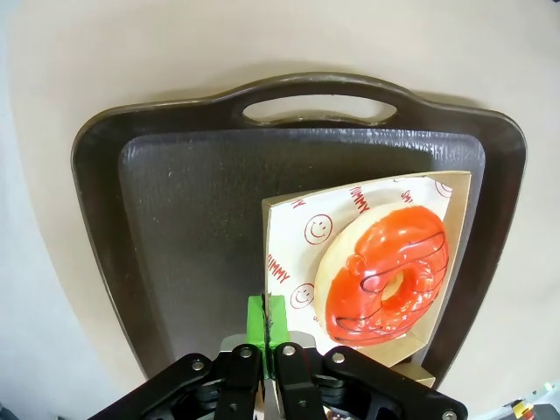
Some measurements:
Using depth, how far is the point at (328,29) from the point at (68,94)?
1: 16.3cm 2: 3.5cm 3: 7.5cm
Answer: 1
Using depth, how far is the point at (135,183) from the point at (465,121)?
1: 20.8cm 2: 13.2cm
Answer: 1
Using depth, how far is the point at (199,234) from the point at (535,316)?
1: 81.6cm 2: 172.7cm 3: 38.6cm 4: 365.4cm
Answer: 3
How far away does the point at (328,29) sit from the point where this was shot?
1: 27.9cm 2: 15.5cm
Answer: 2
